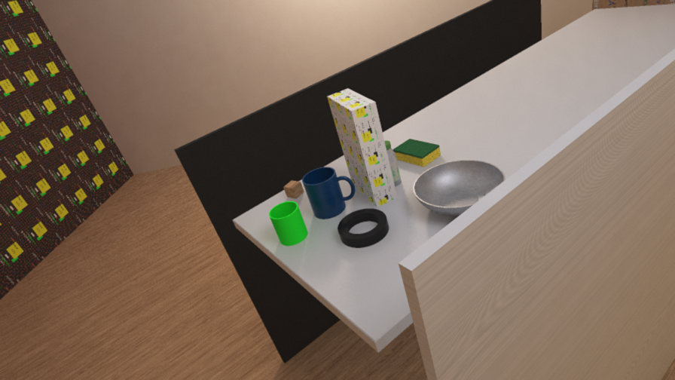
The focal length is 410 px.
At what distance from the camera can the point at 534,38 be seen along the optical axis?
7.171 ft

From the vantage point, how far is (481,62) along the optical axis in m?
1.993

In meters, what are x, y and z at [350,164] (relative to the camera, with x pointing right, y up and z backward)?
(0.034, 0.066, -1.073)

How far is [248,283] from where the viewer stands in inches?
61.42

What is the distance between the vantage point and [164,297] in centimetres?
240.7

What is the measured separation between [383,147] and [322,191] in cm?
17.5

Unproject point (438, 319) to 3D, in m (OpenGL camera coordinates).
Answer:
(0.118, -0.150, -0.479)

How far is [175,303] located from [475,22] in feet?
7.033

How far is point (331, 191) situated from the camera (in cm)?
98.8

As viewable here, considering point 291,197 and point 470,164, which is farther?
point 291,197

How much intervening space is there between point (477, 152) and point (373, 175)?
32.7 centimetres

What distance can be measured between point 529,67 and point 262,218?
1133 mm

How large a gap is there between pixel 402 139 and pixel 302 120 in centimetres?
40.4

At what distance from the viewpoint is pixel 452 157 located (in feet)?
3.642

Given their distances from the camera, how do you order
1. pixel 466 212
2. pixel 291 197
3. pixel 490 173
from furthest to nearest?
pixel 291 197, pixel 490 173, pixel 466 212

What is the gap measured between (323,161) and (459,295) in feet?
3.800

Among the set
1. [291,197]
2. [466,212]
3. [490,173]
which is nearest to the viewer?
[466,212]

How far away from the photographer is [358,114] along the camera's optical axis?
2.920ft

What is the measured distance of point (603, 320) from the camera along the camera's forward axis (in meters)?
0.830

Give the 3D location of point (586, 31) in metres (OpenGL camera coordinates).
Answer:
(1.027, 0.654, -1.700)

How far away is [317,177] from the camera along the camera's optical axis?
41.36 inches

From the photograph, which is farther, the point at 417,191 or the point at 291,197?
the point at 291,197

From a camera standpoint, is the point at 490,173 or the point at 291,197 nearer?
the point at 490,173
